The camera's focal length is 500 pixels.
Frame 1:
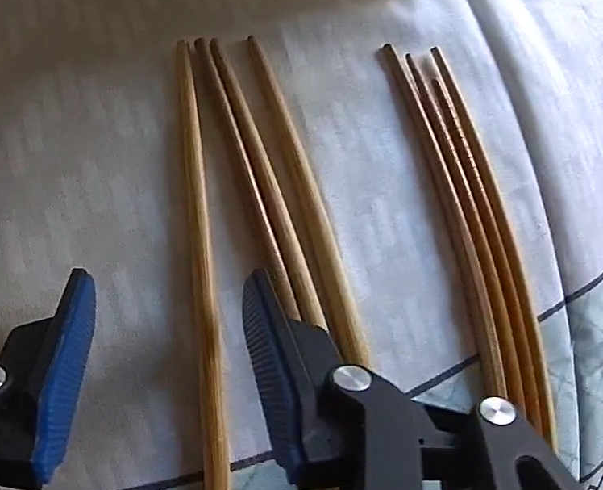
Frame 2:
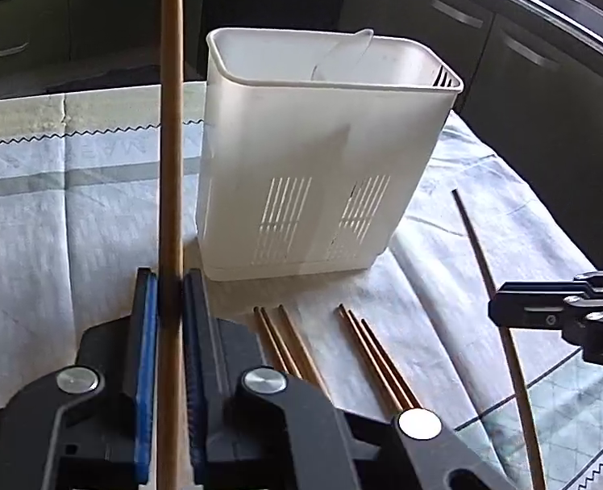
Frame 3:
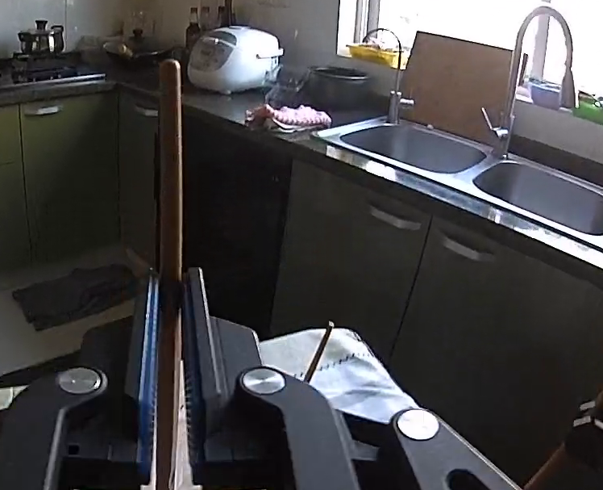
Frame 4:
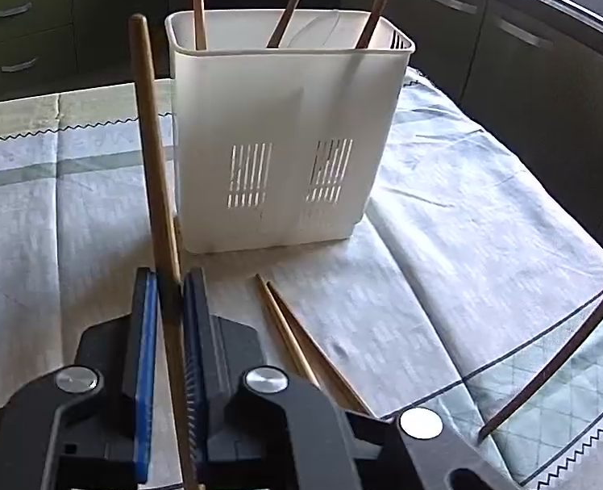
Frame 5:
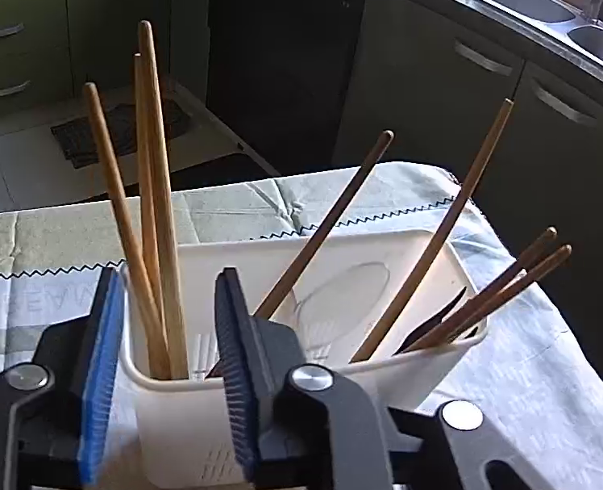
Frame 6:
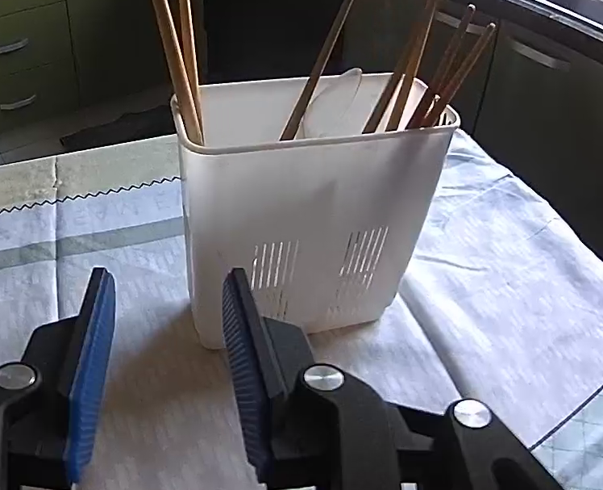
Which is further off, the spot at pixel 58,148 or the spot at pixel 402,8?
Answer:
the spot at pixel 58,148
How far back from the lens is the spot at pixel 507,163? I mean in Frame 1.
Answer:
about 18.6 cm
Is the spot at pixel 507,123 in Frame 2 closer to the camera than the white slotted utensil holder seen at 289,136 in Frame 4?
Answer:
no
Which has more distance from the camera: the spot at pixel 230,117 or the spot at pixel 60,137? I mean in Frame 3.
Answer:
the spot at pixel 60,137
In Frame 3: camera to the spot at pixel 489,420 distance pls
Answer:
about 104.1 cm
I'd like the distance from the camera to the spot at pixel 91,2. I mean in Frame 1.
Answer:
about 14.3 cm
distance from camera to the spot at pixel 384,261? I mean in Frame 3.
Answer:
about 113.6 cm
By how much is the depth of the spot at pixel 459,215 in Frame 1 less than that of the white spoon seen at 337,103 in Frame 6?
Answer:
11.1 cm
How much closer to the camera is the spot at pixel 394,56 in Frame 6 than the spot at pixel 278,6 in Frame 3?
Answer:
71.4 cm
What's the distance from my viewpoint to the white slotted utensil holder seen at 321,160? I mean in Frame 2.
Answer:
about 27.7 cm
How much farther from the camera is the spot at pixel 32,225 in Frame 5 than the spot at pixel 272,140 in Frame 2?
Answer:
13.1 cm
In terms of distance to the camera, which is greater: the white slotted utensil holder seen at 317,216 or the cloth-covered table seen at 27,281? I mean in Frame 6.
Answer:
the cloth-covered table
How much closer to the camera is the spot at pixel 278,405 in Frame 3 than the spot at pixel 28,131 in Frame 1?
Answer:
4.7 cm
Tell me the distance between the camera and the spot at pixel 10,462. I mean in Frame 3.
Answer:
about 6.0 cm
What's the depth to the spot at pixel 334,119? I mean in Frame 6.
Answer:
about 28.4 cm
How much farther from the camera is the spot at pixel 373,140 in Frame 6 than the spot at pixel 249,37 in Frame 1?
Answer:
7.3 cm
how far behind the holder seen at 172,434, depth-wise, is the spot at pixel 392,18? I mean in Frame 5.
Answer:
about 78.3 cm
